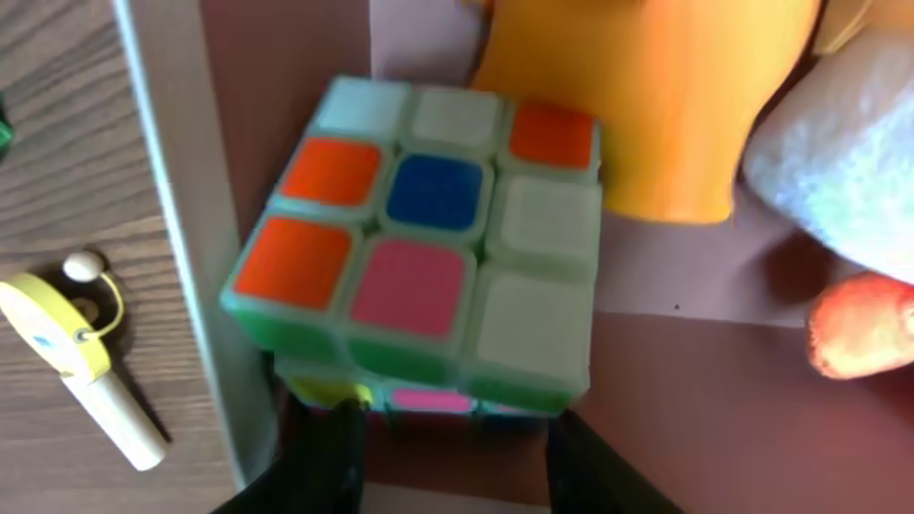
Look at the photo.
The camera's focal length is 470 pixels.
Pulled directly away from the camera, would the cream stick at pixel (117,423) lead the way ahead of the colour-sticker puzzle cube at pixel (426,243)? yes
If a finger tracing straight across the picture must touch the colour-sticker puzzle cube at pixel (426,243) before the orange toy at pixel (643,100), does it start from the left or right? left
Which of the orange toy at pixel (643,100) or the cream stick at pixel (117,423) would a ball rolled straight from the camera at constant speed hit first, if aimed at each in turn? the orange toy
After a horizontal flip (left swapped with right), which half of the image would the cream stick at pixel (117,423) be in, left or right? right
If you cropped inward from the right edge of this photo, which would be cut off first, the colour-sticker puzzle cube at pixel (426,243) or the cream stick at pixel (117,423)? the colour-sticker puzzle cube
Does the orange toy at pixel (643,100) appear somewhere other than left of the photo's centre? yes
